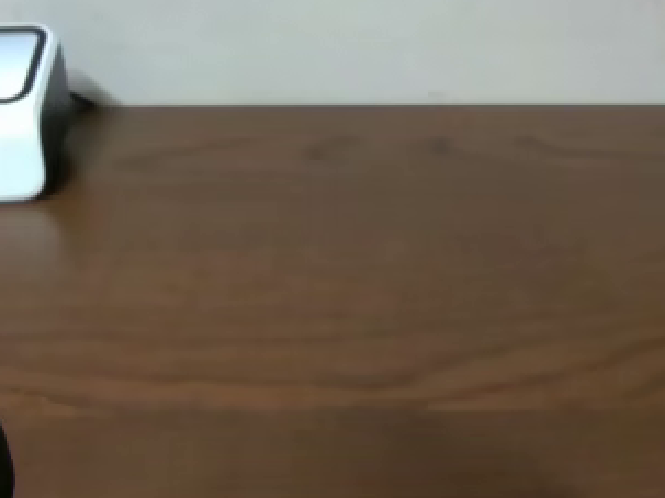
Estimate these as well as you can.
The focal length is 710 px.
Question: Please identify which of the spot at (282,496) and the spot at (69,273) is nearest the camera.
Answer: It's the spot at (282,496).

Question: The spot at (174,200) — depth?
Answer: Close to 47.2 centimeters.

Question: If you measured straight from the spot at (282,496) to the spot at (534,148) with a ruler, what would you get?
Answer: Roughly 33.8 centimeters in a straight line.

